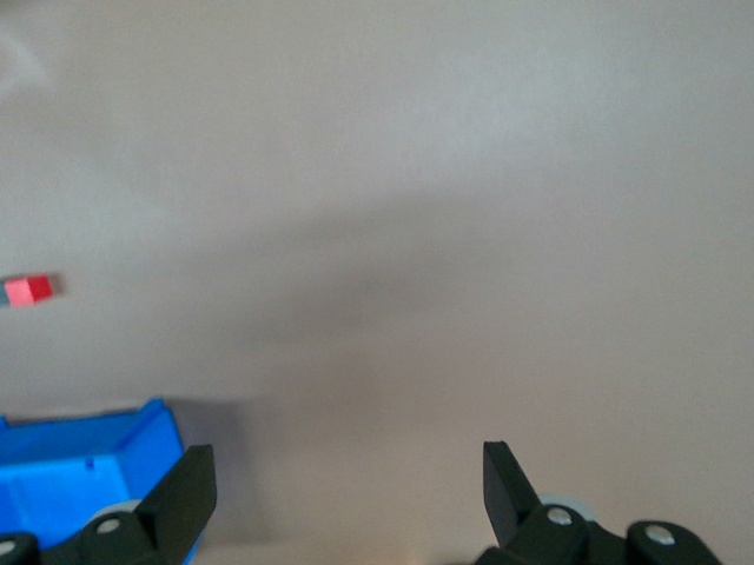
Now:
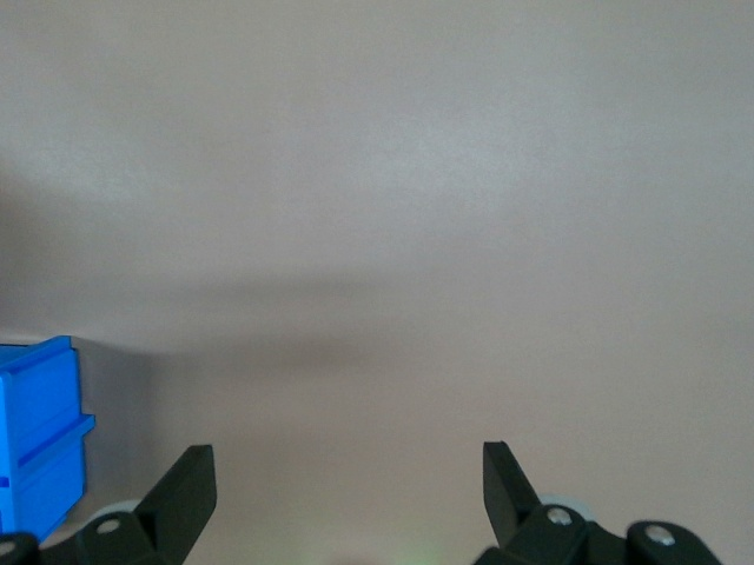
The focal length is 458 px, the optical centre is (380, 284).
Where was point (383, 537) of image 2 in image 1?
[479, 535]
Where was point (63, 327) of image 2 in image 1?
[154, 389]
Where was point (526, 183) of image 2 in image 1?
[564, 175]
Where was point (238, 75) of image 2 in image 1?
[253, 132]
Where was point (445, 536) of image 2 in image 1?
hidden
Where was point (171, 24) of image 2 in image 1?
[180, 97]
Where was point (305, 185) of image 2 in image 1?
[339, 223]
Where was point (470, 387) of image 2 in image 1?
[541, 388]
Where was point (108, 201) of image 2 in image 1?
[165, 274]
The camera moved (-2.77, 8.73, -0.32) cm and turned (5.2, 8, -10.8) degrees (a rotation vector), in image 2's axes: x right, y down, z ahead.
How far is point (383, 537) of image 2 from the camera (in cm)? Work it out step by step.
Match in image 1: (479, 535)
Lens distortion: small
With the camera's turn undone = (479, 535) rotated by (-5.2, -8, 10.8) degrees = (363, 597)
Disparity in y = 597 - 537 = 60 px
Pixels from centre = 597 - 284 = 313 px
Depth = (focal length * move down - pixels from centre * move ahead) / disparity = (458 * 8.73 - 313 * (-0.32)) / 60 = (3998.34 - (-100.16)) / 60 = 4098.5 / 60 = 68.3 cm
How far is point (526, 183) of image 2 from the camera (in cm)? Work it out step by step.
Match in image 1: (564, 175)
Lens distortion: small
With the camera's turn undone = (564, 175) rotated by (-5.2, -8, 10.8) degrees = (504, 250)
Disparity in y = 250 - 183 = 67 px
Pixels from centre = 250 - 284 = -34 px
Depth = (focal length * move down - pixels from centre * move ahead) / disparity = (458 * 8.73 - (-34) * (-0.32)) / 67 = (3998.34 - 10.88) / 67 = 3987.46 / 67 = 59.5 cm
